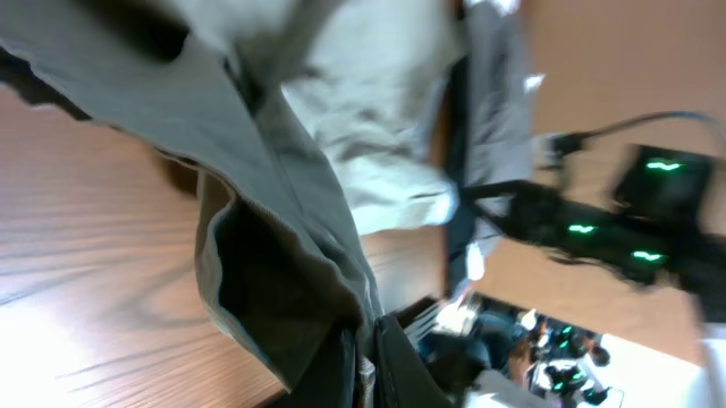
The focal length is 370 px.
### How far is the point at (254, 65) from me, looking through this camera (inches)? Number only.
11.8

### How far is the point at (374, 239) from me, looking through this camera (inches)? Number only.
20.3

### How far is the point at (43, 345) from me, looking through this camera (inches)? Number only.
9.0

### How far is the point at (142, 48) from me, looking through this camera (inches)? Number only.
9.1

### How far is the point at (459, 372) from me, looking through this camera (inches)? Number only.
19.2

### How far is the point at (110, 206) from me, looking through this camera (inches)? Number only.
9.6

